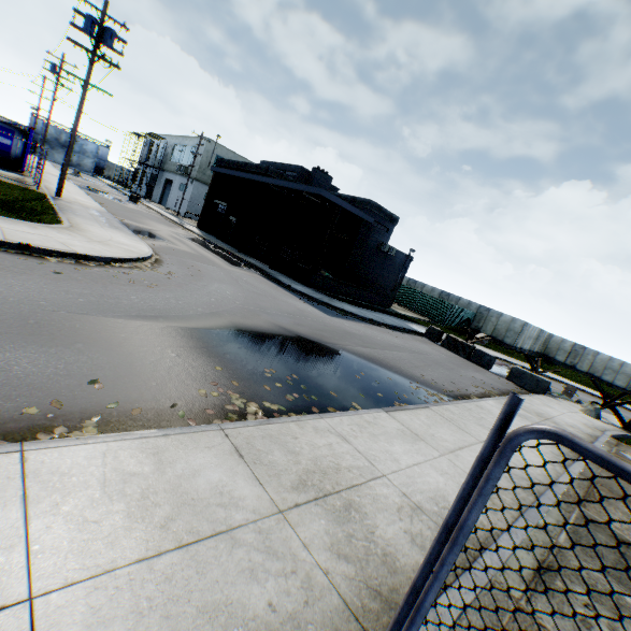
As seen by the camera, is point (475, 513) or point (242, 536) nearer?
point (475, 513)

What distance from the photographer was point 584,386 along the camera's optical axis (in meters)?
29.9

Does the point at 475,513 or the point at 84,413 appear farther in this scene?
the point at 84,413

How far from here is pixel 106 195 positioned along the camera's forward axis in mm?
34029

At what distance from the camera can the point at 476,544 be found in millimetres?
4100

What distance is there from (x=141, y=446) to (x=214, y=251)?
846 inches

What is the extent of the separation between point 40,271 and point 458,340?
19429 millimetres

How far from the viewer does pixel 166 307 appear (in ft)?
28.1

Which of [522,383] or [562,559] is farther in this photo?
[522,383]

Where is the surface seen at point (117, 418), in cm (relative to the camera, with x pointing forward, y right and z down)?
(413, -235, 123)

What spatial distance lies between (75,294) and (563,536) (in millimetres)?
9642

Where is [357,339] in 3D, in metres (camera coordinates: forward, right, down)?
(13.69, 1.67, 0.93)

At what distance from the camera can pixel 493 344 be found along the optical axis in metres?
35.1

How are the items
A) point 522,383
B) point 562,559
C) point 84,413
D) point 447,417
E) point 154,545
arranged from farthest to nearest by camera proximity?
point 522,383
point 447,417
point 562,559
point 84,413
point 154,545

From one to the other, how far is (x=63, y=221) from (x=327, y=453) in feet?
44.6

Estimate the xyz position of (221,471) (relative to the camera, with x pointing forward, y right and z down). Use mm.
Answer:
(3662, -986, 1644)

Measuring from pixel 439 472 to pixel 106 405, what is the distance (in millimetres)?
4844

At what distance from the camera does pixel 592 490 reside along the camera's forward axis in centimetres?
716

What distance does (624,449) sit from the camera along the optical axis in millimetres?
11913

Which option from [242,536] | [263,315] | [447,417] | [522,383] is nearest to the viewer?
[242,536]

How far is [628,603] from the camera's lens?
13.5ft

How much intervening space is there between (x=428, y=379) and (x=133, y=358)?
9245mm

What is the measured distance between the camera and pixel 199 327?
816 centimetres
